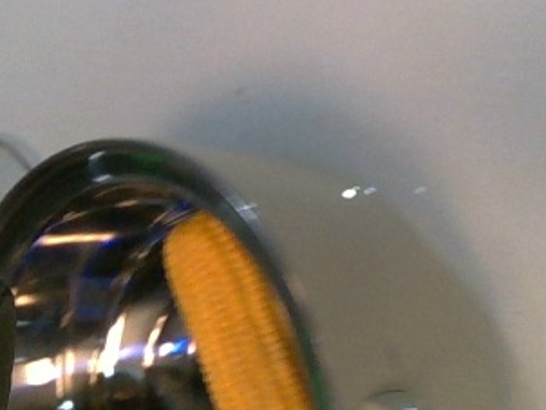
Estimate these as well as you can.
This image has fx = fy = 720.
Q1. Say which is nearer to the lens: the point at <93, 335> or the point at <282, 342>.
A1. The point at <282, 342>.

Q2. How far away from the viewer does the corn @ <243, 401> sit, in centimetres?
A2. 30.4 cm.

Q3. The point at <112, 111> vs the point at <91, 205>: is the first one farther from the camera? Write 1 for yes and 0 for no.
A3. 1

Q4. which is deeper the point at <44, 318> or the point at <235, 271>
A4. The point at <44, 318>.

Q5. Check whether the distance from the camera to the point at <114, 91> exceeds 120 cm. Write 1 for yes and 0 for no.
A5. 0

